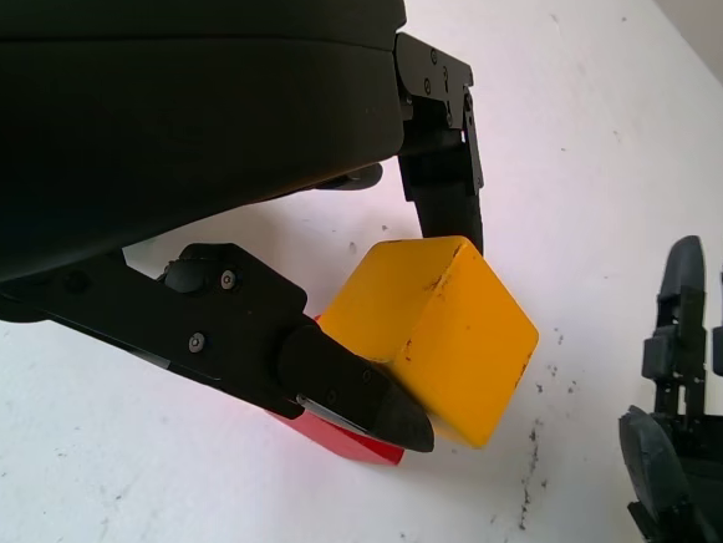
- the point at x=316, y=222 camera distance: 26 cm
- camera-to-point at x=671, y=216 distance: 44 cm
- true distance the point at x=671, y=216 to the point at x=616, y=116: 10 cm
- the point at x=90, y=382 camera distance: 20 cm
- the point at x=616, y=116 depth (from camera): 43 cm
